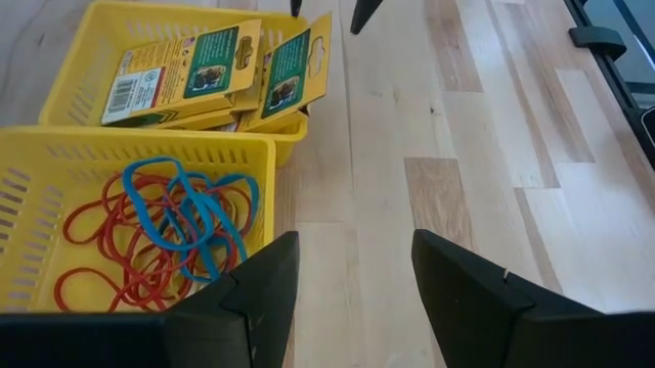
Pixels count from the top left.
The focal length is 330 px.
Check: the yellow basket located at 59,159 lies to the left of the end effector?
yes
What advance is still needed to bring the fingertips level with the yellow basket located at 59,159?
around 97 mm
